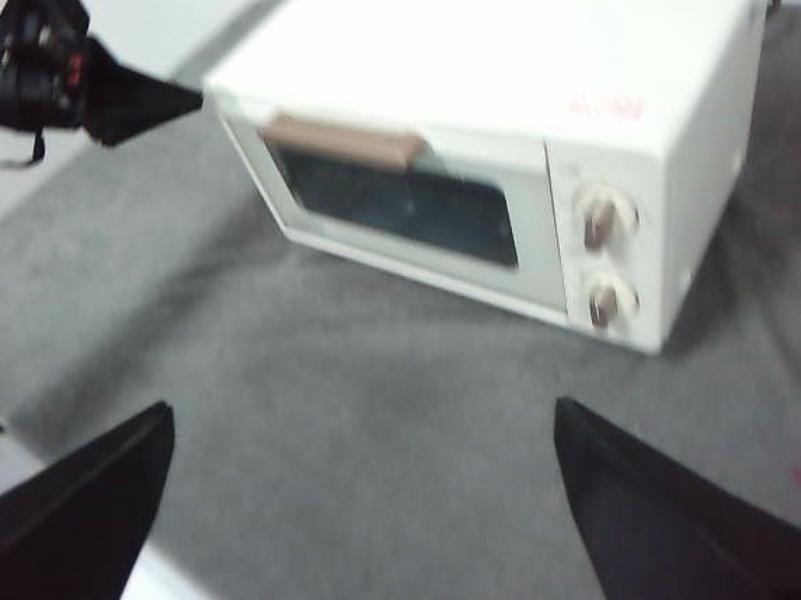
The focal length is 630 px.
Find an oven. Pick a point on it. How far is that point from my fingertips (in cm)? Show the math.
Where the fingertips would meet: at (368, 420), depth ≈ 12.3 cm
Oven: at (535, 75), depth ≈ 39.0 cm
Forward = object depth - fingertip depth = 39.0 - 12.3 = 26.7 cm
Right of the fingertips ≈ 10.4 cm
Down from the fingertips ≈ -14.9 cm
Straight-line distance = sqrt(forward^2 + right^2 + down^2) = sqrt(26.7^2 + 10.4^2 + (-14.9)^2) = 32.3 cm
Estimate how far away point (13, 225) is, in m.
0.86
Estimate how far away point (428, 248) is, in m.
0.52
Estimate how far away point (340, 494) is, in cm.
46.8
